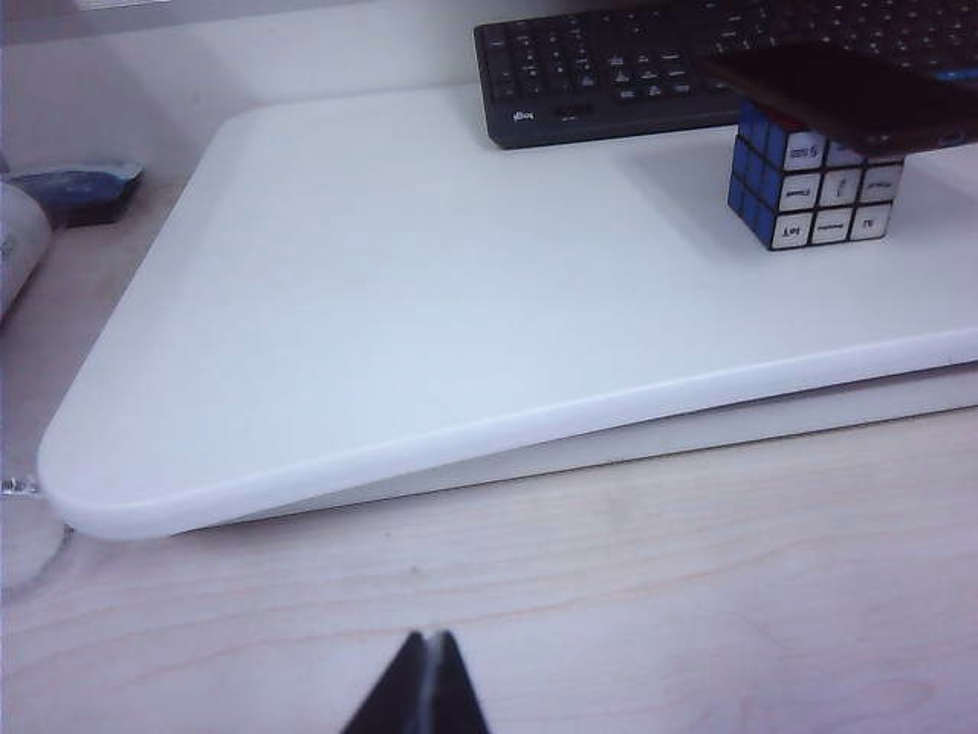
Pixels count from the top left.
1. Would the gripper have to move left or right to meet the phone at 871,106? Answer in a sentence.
Relative to the gripper, the phone at 871,106 is on the right.
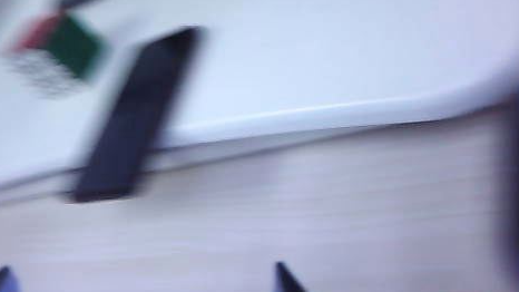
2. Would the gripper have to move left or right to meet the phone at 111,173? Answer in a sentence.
Relative to the gripper, the phone at 111,173 is on the left.
